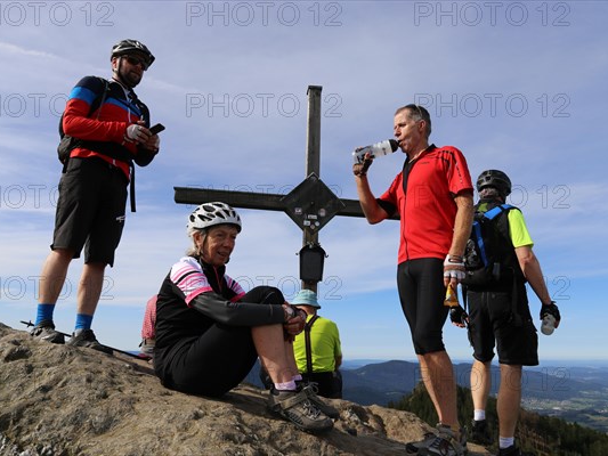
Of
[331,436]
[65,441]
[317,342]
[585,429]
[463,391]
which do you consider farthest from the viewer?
[585,429]

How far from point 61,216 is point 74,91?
123 centimetres

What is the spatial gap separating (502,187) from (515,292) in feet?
4.36

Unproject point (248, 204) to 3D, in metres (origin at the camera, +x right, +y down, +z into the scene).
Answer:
(-0.93, -0.39, 8.42)

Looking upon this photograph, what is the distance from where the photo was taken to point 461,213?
4102 millimetres

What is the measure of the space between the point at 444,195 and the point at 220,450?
270cm

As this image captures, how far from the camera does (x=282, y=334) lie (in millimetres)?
3643

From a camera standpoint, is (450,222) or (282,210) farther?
(282,210)

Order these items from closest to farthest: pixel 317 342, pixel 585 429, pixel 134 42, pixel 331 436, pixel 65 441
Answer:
pixel 65 441 → pixel 331 436 → pixel 134 42 → pixel 317 342 → pixel 585 429

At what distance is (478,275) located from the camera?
5159 millimetres

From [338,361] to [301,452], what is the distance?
4.69m

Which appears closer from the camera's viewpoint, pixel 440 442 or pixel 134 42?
pixel 440 442

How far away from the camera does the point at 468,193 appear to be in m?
4.15

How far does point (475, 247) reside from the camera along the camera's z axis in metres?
5.26

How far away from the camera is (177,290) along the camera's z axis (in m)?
3.84

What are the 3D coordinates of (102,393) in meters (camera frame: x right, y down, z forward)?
(-1.46, 1.20, 3.64)

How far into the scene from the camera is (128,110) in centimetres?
520

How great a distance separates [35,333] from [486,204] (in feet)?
15.4

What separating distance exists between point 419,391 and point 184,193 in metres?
16.1

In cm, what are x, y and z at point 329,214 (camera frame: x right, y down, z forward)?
(41, -22, 838)

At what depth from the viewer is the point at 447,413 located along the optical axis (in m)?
4.00

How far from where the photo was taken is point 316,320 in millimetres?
7550

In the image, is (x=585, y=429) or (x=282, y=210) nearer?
(x=282, y=210)
